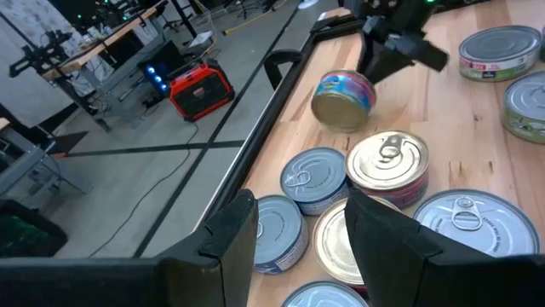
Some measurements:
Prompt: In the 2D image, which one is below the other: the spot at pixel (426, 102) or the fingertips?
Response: In the 2D image, the fingertips are below the spot at pixel (426, 102).

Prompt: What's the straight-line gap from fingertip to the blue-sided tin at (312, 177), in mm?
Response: Straight-line range from the fingertips to the blue-sided tin at (312, 177): 233 mm.

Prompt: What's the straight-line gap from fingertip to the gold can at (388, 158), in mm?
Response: Straight-line range from the fingertips to the gold can at (388, 158): 223 mm.

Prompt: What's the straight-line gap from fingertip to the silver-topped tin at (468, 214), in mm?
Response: Straight-line range from the fingertips to the silver-topped tin at (468, 214): 203 mm.

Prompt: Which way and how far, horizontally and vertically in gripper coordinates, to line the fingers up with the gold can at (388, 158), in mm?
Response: To line the gripper up with the gold can at (388, 158) in its own frame, it should move 113 mm right and 49 mm down.

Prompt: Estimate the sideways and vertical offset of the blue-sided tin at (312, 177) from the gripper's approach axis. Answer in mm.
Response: Aligning the claw with the blue-sided tin at (312, 177) in the gripper frame takes 35 mm right and 86 mm down.

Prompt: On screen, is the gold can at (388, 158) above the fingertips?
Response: Yes.

